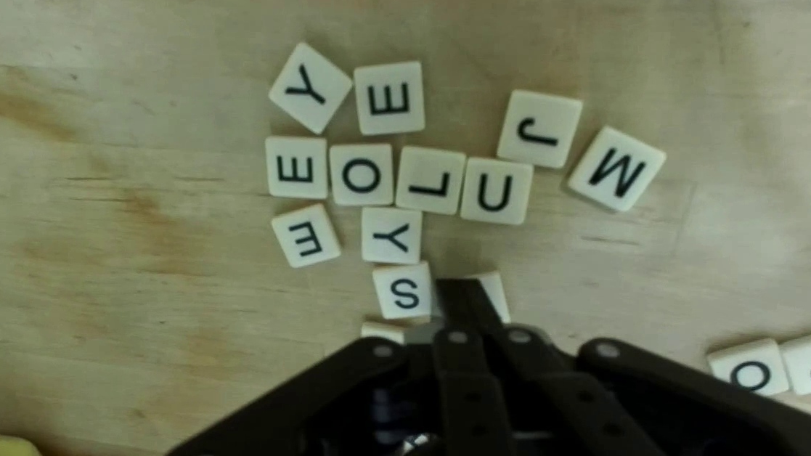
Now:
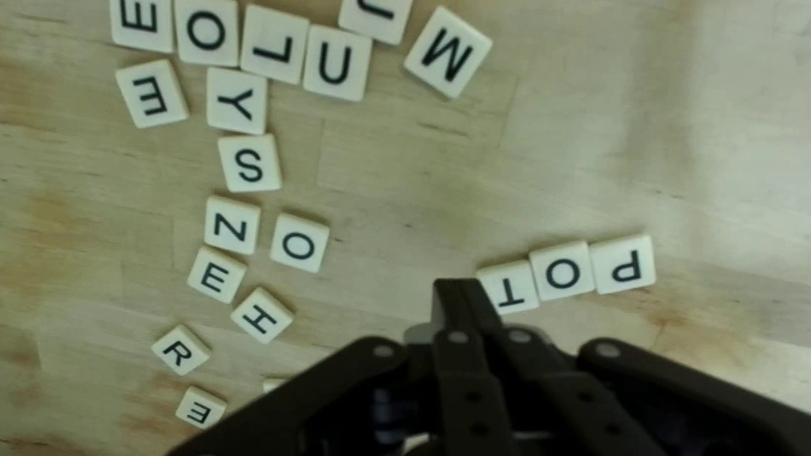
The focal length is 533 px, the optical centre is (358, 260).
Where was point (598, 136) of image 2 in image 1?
[789, 232]
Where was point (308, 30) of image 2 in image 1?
[465, 164]
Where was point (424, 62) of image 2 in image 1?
[591, 181]
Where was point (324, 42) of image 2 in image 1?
[483, 173]
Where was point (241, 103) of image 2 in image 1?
[396, 237]
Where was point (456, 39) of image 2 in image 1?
[627, 156]
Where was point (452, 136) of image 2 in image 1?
[621, 247]
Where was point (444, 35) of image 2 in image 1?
[614, 154]
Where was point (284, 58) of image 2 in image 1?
[441, 192]
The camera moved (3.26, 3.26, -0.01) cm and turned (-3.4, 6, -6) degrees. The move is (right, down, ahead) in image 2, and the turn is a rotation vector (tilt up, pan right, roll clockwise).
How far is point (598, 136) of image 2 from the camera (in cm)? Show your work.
In image 1: (789, 232)
Lens distortion: small
Corrected for the turn = (789, 232) rotated by (3.4, -6, 6) degrees = (707, 243)
Disparity in x = 707 - 598 = 109 px
Pixels from centre = 707 - 358 = 349 px
Depth = (focal length * move right - pixels from centre * move ahead) / disparity = (533 * 3.26 - 349 * (-0.01)) / 109 = (1737.58 - (-3.49)) / 109 = 1741.07 / 109 = 16.0 cm
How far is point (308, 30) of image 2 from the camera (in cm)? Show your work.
In image 1: (465, 164)
Lens distortion: small
Corrected for the turn = (465, 164) rotated by (3.4, -6, 6) degrees = (420, 142)
Disparity in x = 420 - 308 = 112 px
Pixels from centre = 420 - 358 = 62 px
Depth = (focal length * move right - pixels from centre * move ahead) / disparity = (533 * 3.26 - 62 * (-0.01)) / 112 = (1737.58 - (-0.62)) / 112 = 1738.2 / 112 = 15.5 cm
